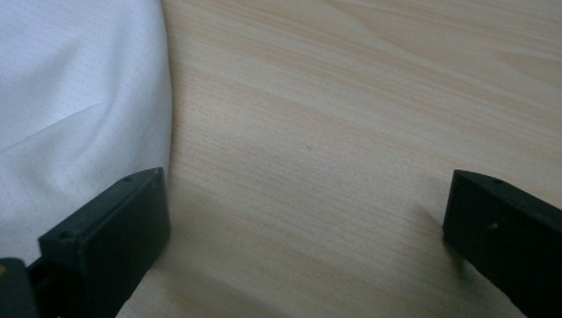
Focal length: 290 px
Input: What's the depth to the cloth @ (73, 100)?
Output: 13.2 cm.
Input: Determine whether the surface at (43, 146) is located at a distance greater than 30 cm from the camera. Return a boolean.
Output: false
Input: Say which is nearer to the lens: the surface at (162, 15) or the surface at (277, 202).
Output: The surface at (277, 202) sits closer.
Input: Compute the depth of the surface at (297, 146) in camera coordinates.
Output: Looks like 12.2 cm.
